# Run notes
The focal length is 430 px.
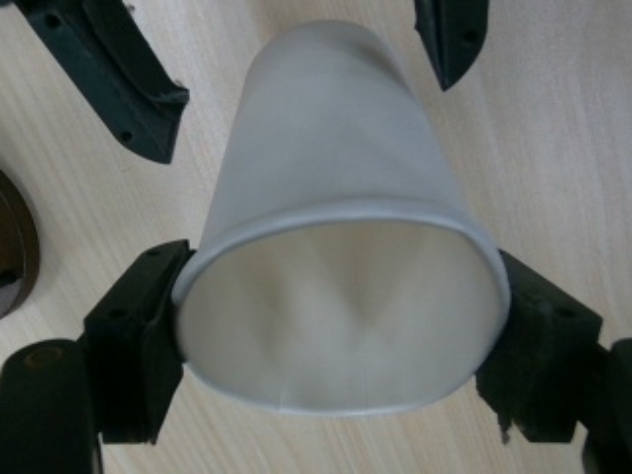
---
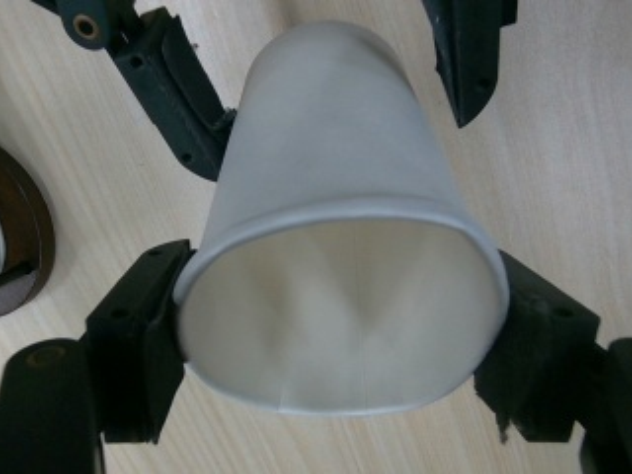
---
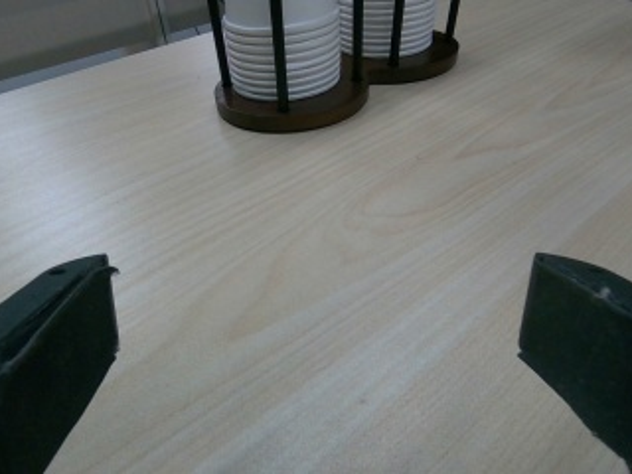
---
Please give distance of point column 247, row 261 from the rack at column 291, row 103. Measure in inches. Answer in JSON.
{"answer_in": 5.1}
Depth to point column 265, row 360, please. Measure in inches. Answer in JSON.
{"answer_in": 5.6}
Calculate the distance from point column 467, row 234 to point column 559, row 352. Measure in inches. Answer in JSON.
{"answer_in": 4.4}
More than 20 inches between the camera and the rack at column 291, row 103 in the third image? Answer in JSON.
{"answer": false}
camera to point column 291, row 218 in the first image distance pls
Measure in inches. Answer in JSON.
{"answer_in": 2.3}
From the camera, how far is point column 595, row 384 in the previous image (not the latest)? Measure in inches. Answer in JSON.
{"answer_in": 2.6}
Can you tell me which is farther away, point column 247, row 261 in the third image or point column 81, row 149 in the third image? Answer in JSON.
{"answer": "point column 81, row 149 in the third image"}
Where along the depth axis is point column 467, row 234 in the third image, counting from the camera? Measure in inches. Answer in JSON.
{"answer_in": 7.4}
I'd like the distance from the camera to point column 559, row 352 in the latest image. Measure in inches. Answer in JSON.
{"answer_in": 3.2}
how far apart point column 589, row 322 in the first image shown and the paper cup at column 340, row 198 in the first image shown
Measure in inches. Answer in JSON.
{"answer_in": 1.7}
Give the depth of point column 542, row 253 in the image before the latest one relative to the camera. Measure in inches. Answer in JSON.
{"answer_in": 7.9}
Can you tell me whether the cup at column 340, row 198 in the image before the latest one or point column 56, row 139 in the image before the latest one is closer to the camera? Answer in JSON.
{"answer": "cup at column 340, row 198 in the image before the latest one"}
